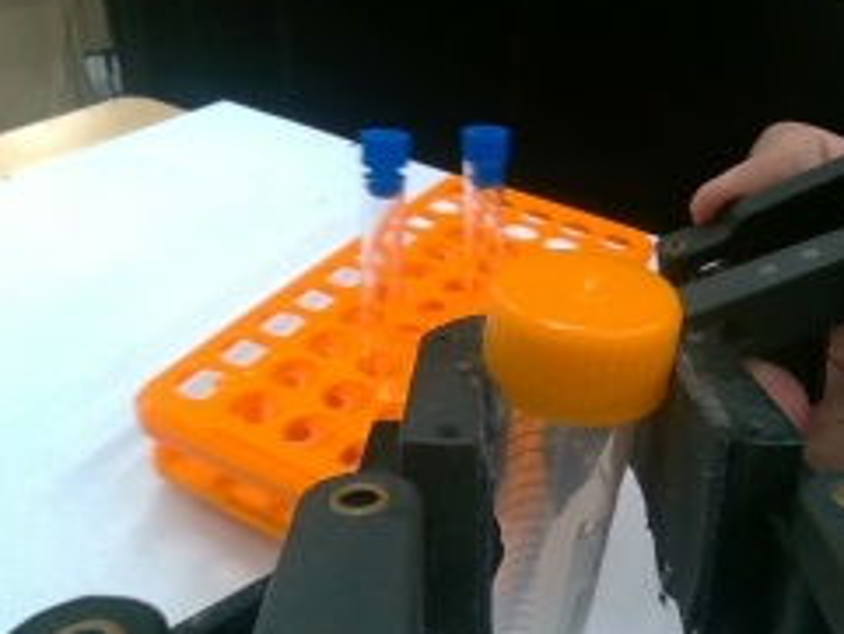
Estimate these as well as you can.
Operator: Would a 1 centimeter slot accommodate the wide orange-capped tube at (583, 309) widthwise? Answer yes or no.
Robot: no
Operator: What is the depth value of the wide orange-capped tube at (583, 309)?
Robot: 3.5 inches
